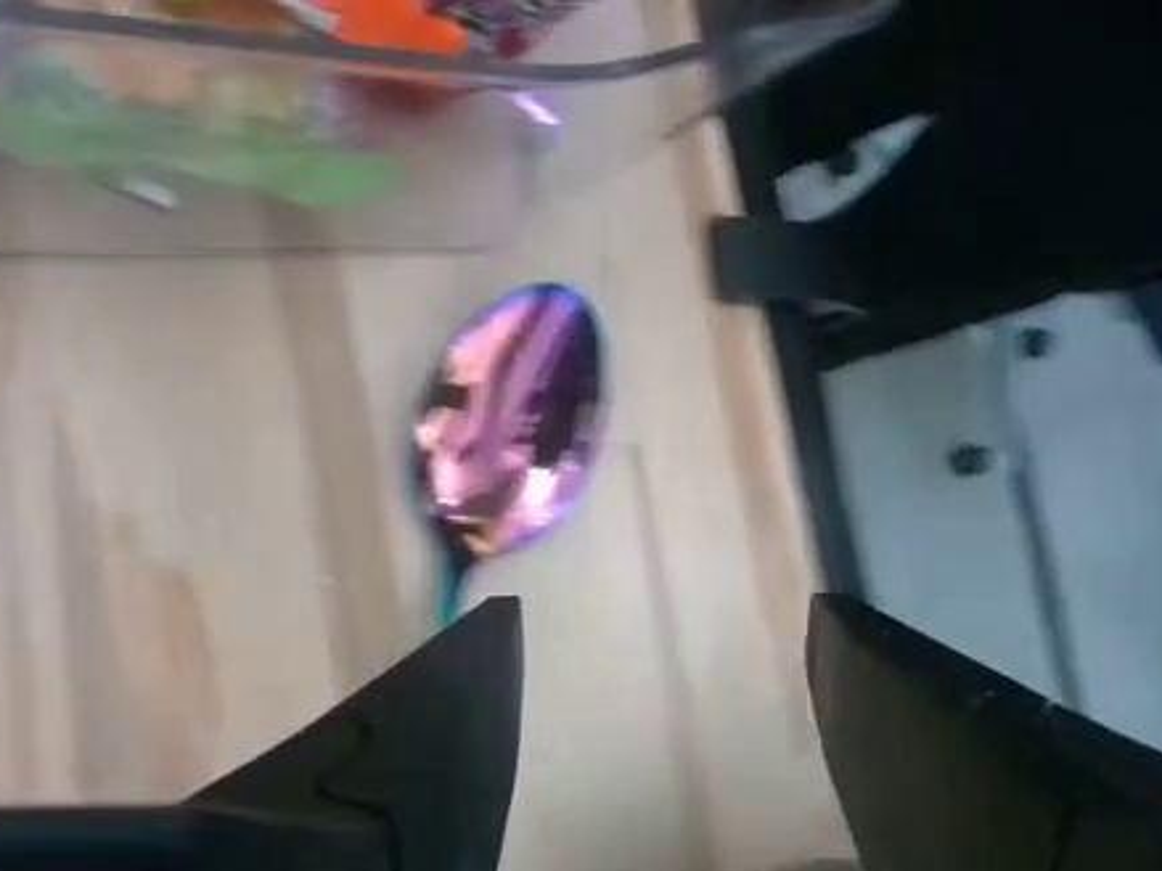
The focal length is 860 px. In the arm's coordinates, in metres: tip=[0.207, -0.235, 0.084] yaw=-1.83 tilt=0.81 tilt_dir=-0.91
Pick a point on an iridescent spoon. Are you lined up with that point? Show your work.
Iridescent spoon: pixel (509, 422)
Where the gripper would land if lowered vertically: (415, 667)
Gap right in the picture ≈ 0.013 m
Gap up in the picture ≈ 0.054 m
Picture right, in the arm's axes = (cos(yaw), sin(yaw)) = (cos(-1.83), sin(-1.83)) = (-0.256, -0.967)
Picture up, in the arm's axes = (-sin(yaw), cos(yaw)) = (0.967, -0.256)
Move = gap right * picture right + gap up * picture up = 0.013 * (-0.256, -0.967) + 0.054 * (0.967, -0.256) = (0.049, -0.026) m
Target = tip + move = (0.207, -0.235) + (0.049, -0.026) = (0.256, -0.261) m
Distance to move = sqrt(0.049^2 + (-0.026)^2) = 0.055 m
Lined up (within 0.02 m)? 0.055 >= 0.02, so no
